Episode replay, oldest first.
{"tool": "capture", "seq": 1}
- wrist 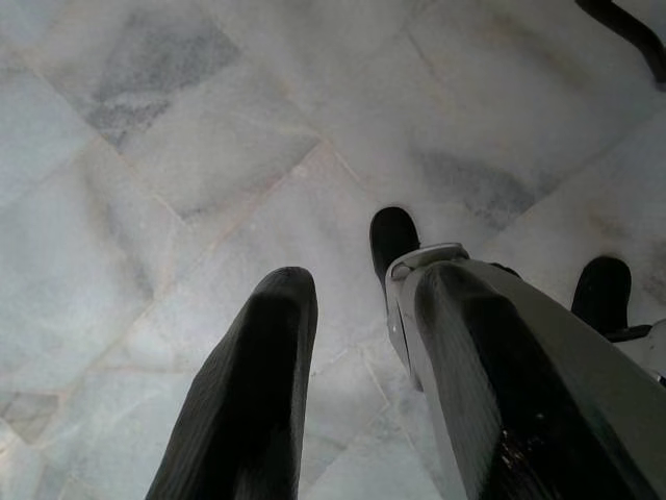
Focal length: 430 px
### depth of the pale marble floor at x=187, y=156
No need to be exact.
65 cm

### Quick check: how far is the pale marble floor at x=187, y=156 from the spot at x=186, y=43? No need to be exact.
17 cm

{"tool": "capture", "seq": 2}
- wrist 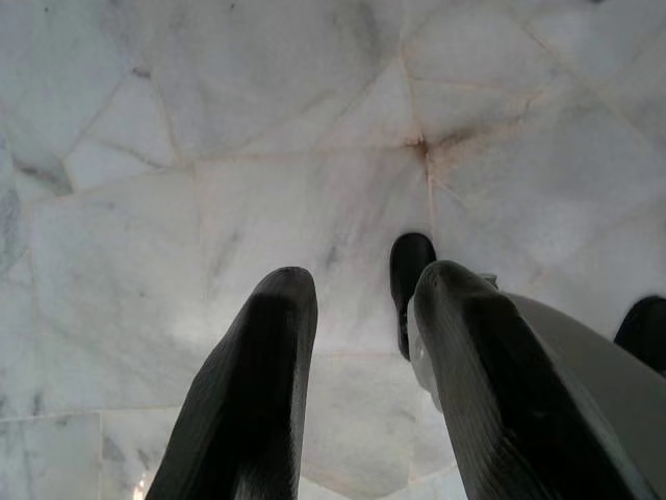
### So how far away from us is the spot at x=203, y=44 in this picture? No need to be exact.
67 cm

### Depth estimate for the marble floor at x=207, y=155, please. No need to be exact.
68 cm

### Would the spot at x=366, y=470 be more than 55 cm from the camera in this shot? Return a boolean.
true

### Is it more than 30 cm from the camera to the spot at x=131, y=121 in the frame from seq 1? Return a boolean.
true

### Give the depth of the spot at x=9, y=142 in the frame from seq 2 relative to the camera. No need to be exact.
73 cm

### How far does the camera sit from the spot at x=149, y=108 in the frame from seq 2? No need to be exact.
69 cm

